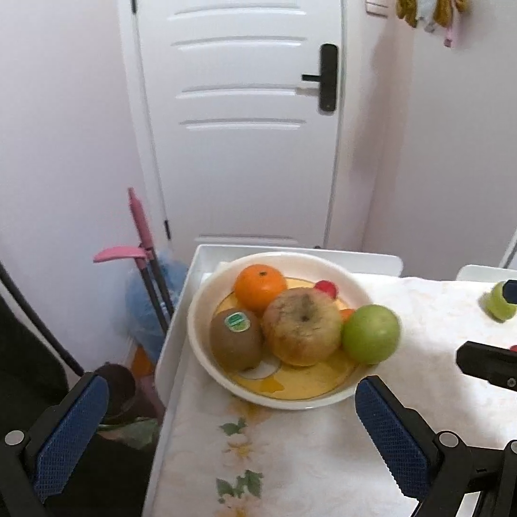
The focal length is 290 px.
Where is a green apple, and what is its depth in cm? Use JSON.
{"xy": [371, 330], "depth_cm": 21.5}
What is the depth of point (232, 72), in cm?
84.6
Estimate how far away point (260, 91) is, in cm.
89.0
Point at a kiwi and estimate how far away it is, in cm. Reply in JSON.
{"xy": [236, 338], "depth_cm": 25.3}
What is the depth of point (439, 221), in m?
0.624
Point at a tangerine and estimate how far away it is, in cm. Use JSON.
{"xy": [260, 283], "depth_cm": 29.4}
